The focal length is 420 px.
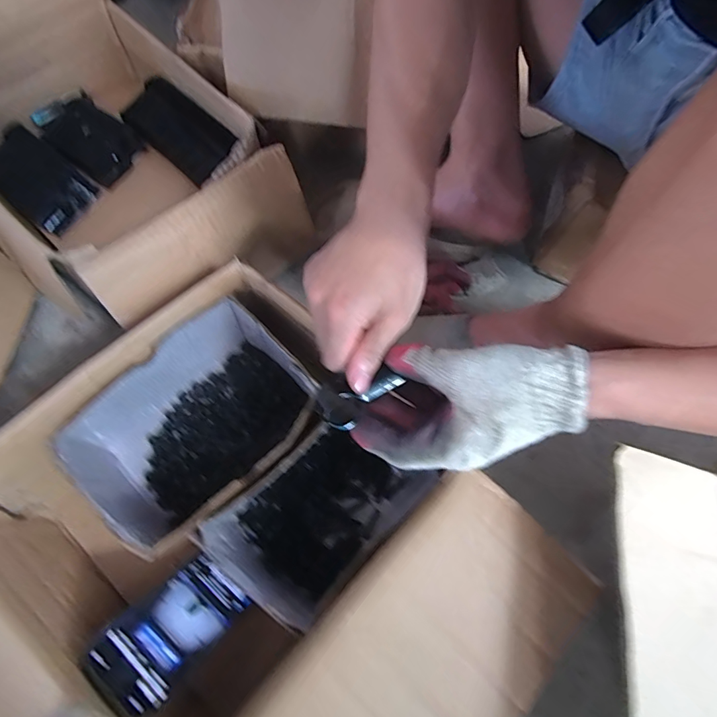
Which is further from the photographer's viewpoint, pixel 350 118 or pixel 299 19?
pixel 350 118

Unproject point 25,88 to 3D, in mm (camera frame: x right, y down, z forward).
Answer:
(-450, -365, 571)

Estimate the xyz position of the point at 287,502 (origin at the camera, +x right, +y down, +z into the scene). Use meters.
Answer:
(-0.075, 0.151, 0.443)

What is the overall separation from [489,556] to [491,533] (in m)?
0.017

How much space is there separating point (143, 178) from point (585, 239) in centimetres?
57.8

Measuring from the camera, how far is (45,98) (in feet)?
1.948

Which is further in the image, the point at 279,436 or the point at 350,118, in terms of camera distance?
the point at 350,118

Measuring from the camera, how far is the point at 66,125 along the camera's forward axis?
22.70 inches

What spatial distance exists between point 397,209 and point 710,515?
33.9cm

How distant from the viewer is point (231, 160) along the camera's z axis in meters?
0.485

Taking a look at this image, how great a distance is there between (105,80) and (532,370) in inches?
29.18

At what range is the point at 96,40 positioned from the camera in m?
0.596

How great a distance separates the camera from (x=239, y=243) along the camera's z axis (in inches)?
19.20

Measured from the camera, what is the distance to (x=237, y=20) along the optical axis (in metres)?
0.476

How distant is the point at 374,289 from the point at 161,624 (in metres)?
0.324

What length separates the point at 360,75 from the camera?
52.0 cm

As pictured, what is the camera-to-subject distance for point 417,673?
0.297 metres

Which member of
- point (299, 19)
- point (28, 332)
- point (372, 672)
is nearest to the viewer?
point (372, 672)

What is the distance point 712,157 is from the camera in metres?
0.163

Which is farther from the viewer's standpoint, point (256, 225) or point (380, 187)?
point (256, 225)

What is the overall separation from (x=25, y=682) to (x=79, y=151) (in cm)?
58.0

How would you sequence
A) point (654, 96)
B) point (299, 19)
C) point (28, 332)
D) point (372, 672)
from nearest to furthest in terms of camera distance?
point (372, 672), point (654, 96), point (299, 19), point (28, 332)

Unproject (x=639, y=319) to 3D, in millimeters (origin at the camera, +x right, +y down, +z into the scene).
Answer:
(164, -23, 246)
